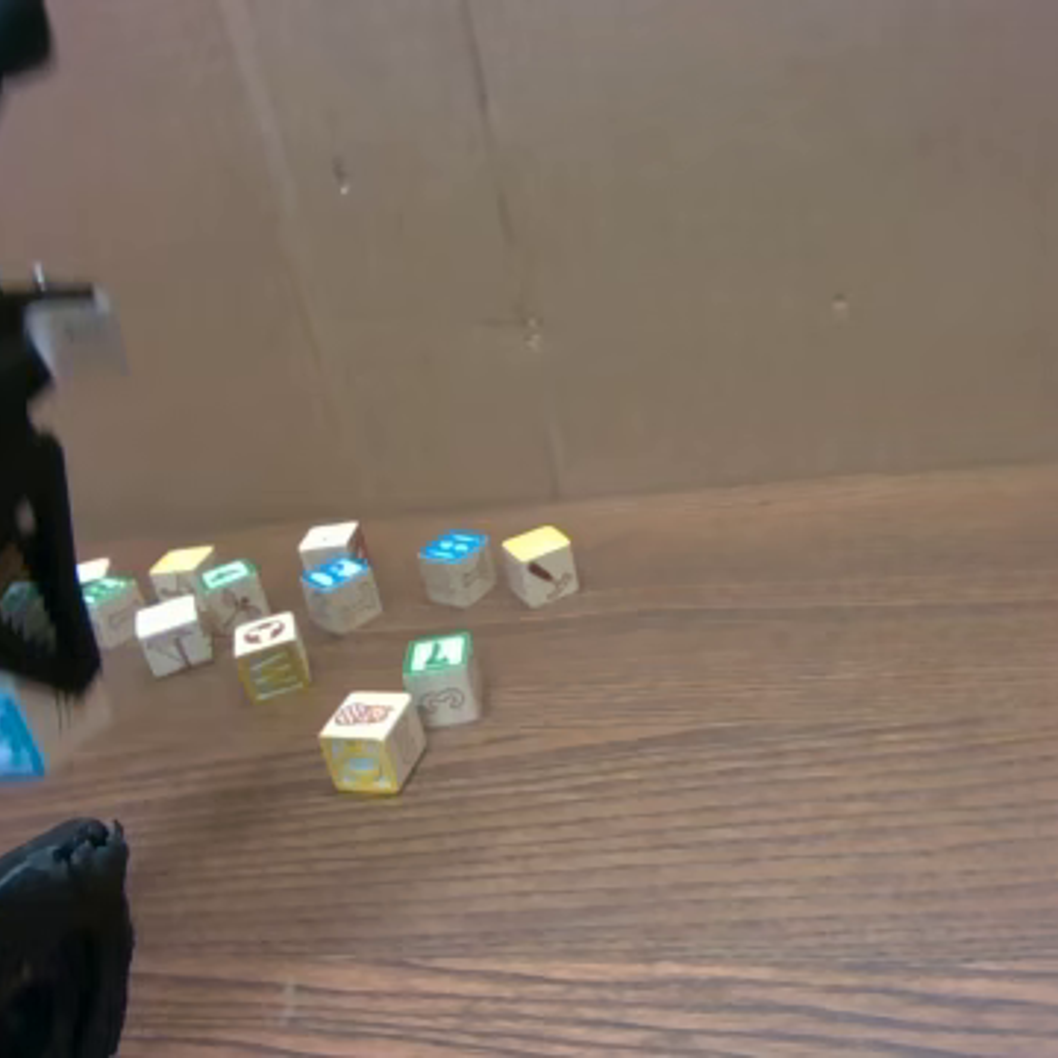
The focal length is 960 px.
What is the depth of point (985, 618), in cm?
45.3
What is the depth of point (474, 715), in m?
0.437
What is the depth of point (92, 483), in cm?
72.2
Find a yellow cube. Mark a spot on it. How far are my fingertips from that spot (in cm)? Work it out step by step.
Where the fingertips would meet: at (627, 875), depth ≈ 9.5 cm
Yellow cube: at (374, 739), depth ≈ 38.9 cm
Forward = object depth − fingertip depth = 38.9 − 9.5 = 29.4 cm
Right of the fingertips ≈ -10.4 cm
Down from the fingertips ≈ 5.3 cm
Straight-line distance = √(forward² + right² + down²) = √(29.4² + (-10.4)² + 5.3²) = 31.6 cm
